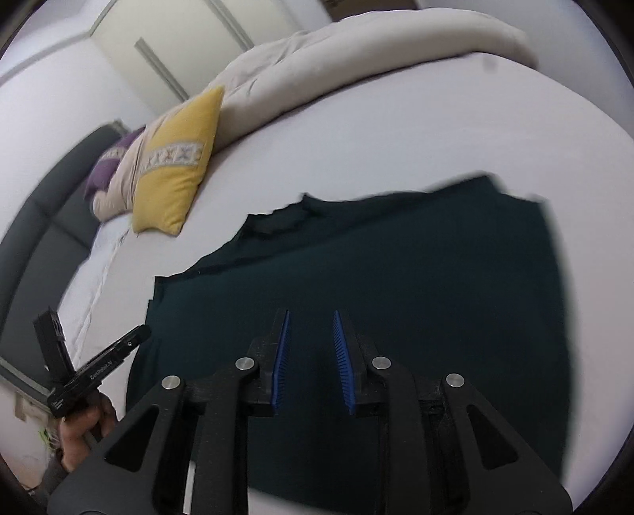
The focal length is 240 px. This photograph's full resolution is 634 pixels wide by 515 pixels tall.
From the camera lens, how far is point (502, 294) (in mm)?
120

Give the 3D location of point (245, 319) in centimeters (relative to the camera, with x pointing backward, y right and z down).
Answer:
(-22.0, -5.5, 5.6)

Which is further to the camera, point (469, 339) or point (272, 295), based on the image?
point (272, 295)

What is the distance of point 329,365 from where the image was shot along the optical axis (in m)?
0.157

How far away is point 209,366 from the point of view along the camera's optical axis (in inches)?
8.11

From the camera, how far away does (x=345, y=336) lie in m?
0.098

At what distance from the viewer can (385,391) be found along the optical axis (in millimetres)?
66

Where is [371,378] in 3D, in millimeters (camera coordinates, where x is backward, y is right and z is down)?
(-73, 23, 40)

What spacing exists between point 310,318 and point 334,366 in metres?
0.045

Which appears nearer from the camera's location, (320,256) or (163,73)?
(320,256)

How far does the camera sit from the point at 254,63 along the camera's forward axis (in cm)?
62.8

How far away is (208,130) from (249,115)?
127 mm

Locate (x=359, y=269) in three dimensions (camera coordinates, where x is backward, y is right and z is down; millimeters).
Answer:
(-189, 44, 7)

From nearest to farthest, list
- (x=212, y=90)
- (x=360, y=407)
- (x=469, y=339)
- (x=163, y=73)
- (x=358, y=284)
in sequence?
1. (x=360, y=407)
2. (x=469, y=339)
3. (x=358, y=284)
4. (x=212, y=90)
5. (x=163, y=73)

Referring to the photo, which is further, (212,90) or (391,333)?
(212,90)

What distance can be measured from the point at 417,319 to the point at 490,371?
2.47 inches

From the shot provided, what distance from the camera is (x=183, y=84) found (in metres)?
1.723

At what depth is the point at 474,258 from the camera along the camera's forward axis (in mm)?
144

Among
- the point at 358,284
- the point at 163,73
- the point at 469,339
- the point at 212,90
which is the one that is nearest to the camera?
the point at 469,339

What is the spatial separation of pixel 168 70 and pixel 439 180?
8.821 ft

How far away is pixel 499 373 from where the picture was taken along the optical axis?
0.319 feet

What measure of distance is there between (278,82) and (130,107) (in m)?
2.330

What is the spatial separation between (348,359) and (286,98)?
2.182 feet
